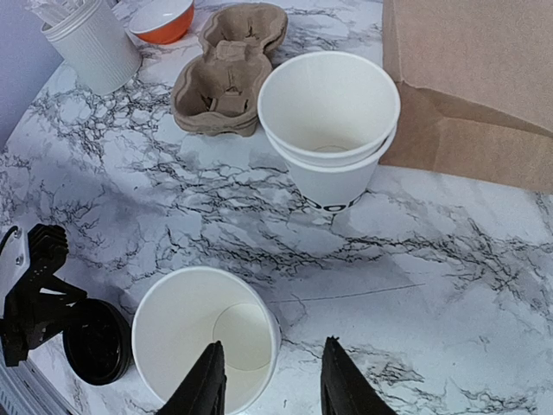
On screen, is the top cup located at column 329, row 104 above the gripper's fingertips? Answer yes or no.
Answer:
Yes.
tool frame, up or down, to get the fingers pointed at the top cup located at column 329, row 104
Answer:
Up.
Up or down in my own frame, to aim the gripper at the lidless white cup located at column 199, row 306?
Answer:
Down.
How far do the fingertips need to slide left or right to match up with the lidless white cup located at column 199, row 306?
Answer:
5.4 cm left.
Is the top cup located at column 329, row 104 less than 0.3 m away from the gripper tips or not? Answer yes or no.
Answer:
Yes.
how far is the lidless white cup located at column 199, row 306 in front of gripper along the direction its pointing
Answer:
Roughly 9.7 cm.
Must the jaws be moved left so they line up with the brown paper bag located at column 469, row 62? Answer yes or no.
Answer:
No.
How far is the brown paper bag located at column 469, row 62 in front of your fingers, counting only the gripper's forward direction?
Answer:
Roughly 15.0 cm.
